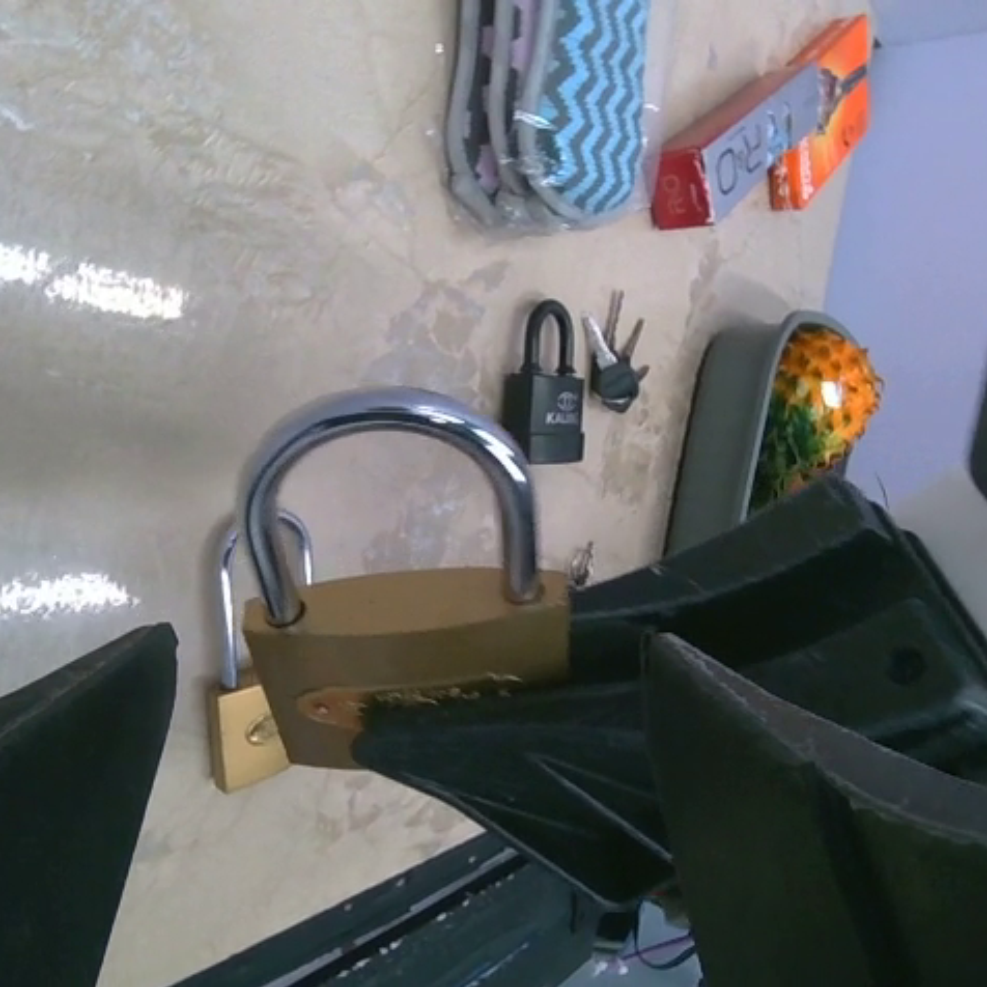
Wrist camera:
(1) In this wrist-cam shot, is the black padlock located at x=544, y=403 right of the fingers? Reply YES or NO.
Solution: YES
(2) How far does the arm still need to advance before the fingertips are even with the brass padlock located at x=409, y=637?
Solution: It's 0.3 inches.
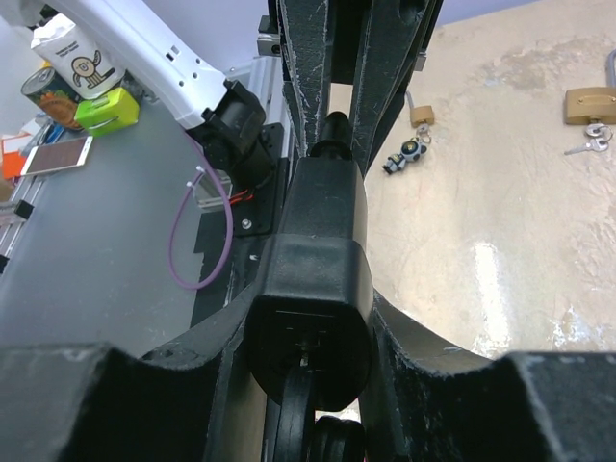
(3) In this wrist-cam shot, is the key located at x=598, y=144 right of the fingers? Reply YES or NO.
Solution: YES
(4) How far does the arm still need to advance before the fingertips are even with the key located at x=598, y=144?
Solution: It's 10.7 inches.
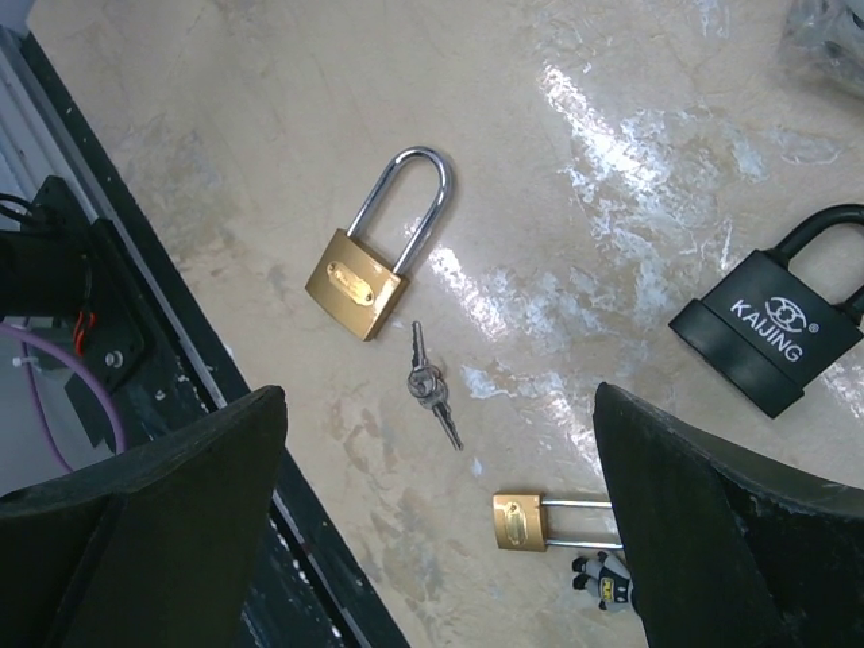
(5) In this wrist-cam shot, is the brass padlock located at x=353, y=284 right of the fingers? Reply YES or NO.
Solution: NO
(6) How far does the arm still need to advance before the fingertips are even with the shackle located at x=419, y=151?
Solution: It's 7.6 inches.
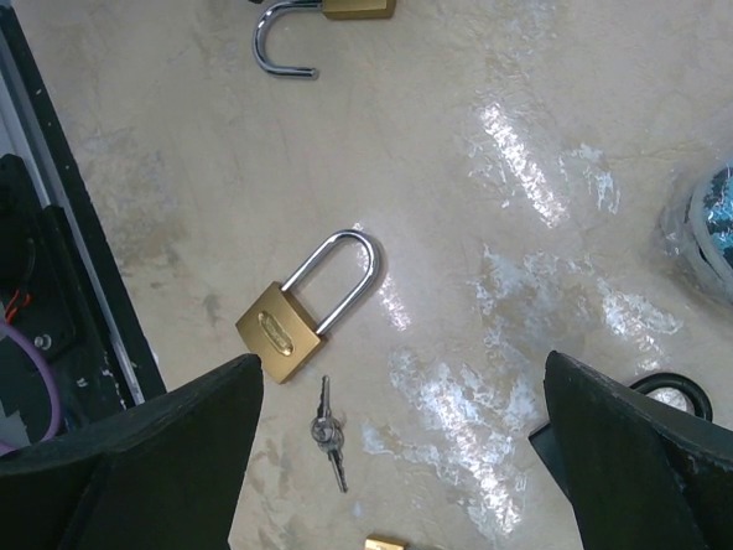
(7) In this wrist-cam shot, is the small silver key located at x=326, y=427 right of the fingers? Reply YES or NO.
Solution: NO
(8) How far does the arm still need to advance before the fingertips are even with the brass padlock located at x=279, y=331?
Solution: It's 4.6 inches.
